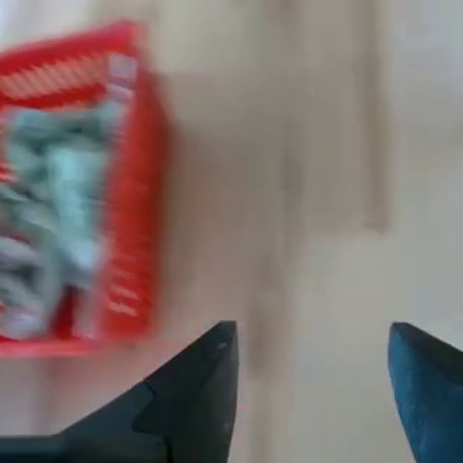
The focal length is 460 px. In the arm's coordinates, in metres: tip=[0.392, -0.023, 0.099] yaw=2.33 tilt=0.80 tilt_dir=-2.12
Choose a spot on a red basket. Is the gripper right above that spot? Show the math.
Red basket: at (55, 73)
Spot straight below the gripper: (354, 393)
Gap right in the picture: about -0.135 m
Gap up in the picture: about 0.156 m
Picture right, in the arm's axes = (cos(yaw), sin(yaw)) = (cos(2.33), sin(2.33)) = (-0.688, 0.725)
Picture up, in the arm's axes = (-sin(yaw), cos(yaw)) = (-0.725, -0.688)
Move = gap right * picture right + gap up * picture up = -0.135 * (-0.688, 0.725) + 0.156 * (-0.725, -0.688) = (-0.020, -0.205) m
New position = tip + move = (0.392, -0.023) + (-0.020, -0.205) = (0.372, -0.228) m
Length of the move = sqrt((-0.020)^2 + (-0.205)^2) = 0.206 m
Lined up (within 0.02 m)? 0.206 >= 0.02, so no
